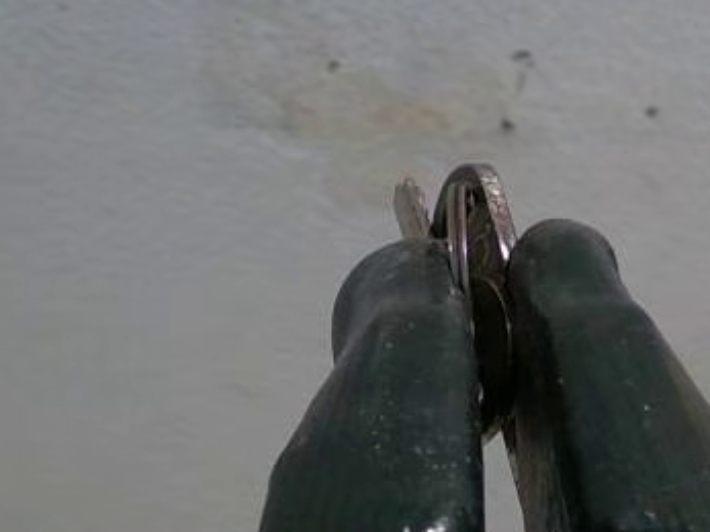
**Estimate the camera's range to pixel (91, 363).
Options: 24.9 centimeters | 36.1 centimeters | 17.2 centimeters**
36.1 centimeters

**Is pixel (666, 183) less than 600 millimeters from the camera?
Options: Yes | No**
Yes

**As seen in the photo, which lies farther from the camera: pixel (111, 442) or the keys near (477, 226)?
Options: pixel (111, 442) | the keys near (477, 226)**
pixel (111, 442)

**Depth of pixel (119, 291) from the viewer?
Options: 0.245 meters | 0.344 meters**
0.344 meters

